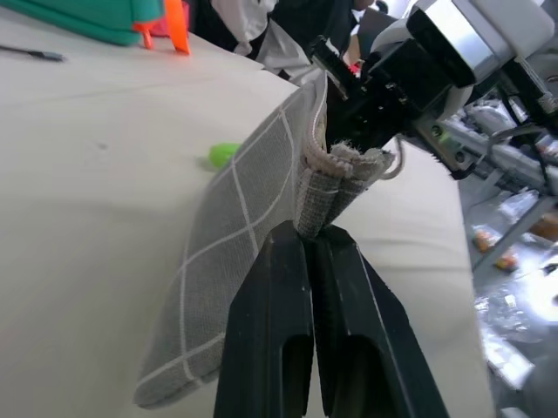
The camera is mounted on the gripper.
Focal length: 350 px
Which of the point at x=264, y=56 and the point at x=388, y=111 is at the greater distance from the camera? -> That would be the point at x=264, y=56.
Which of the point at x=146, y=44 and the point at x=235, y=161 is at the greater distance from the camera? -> That would be the point at x=146, y=44.
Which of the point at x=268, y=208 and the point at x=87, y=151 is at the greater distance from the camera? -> That would be the point at x=87, y=151.
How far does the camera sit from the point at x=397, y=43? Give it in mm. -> The camera is 172 millimetres from the point at x=397, y=43.
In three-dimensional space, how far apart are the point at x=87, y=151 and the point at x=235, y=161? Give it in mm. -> Roughly 154 millimetres.
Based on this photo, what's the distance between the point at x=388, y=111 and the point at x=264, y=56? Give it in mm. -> It's about 897 millimetres.
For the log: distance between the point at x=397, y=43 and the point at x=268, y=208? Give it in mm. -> They're about 110 millimetres apart.
